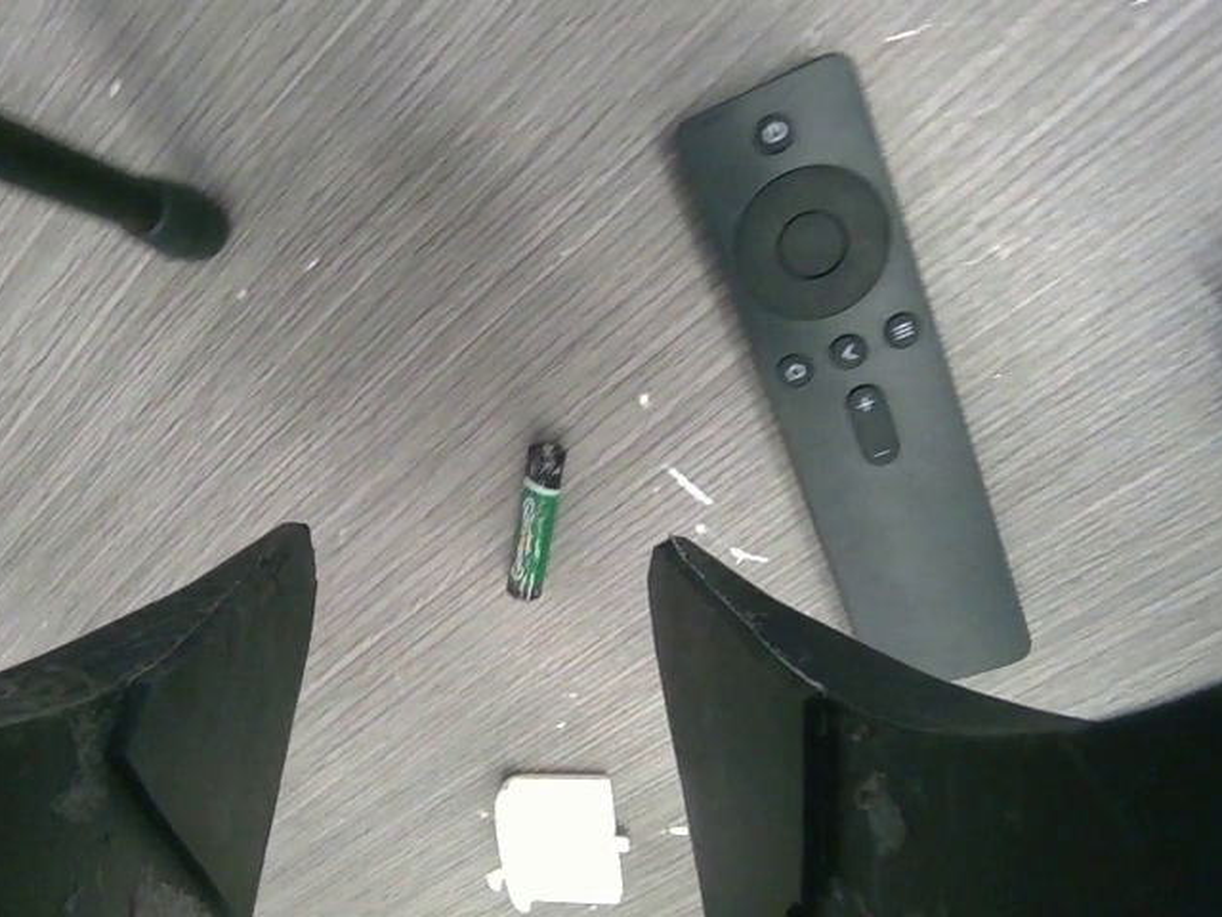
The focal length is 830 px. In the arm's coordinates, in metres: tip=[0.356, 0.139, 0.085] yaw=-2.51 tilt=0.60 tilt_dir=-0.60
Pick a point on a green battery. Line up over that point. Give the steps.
Green battery: at (545, 457)
Going straight down, the gripper lands at: (544, 442)
Offset right in the picture ≈ 0.001 m
Offset up in the picture ≈ -0.004 m
Picture right, in the arm's axes = (cos(yaw), sin(yaw)) = (cos(-2.51), sin(-2.51)) = (-0.807, -0.590)
Picture up, in the arm's axes = (-sin(yaw), cos(yaw)) = (0.590, -0.807)
Move = offset right * picture right + offset up * picture up = 0.001 * (-0.807, -0.590) + (-0.004) * (0.590, -0.807) = (-0.003, 0.003) m
Target = tip + move = (0.356, 0.139) + (-0.003, 0.003) = (0.353, 0.142) m
Distance to move = sqrt((-0.003)^2 + 0.003^2) = 0.004 m
Lined up before moving (within 0.02 m)? 0.004 < 0.02, so yes
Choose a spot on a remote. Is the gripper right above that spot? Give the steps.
Remote: at (781, 163)
Going straight down, the gripper lands at: (544, 442)
Offset right in the picture ≈ 0.051 m
Offset up in the picture ≈ 0.068 m
Picture right, in the arm's axes = (cos(yaw), sin(yaw)) = (cos(-2.51), sin(-2.51)) = (-0.807, -0.590)
Picture up, in the arm's axes = (-sin(yaw), cos(yaw)) = (0.590, -0.807)
Move = offset right * picture right + offset up * picture up = 0.051 * (-0.807, -0.590) + 0.068 * (0.590, -0.807) = (-0.001, -0.085) m
Target = tip + move = (0.356, 0.139) + (-0.001, -0.085) = (0.355, 0.054) m
Distance to move = sqrt((-0.001)^2 + (-0.085)^2) = 0.085 m
Lined up (within 0.02 m)? 0.085 >= 0.02, so no
